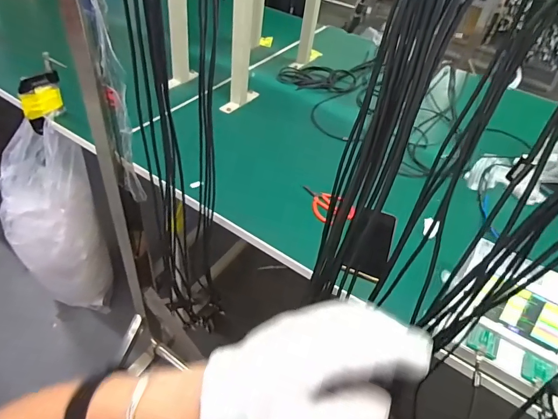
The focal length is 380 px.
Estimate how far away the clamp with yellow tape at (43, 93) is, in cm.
83.2
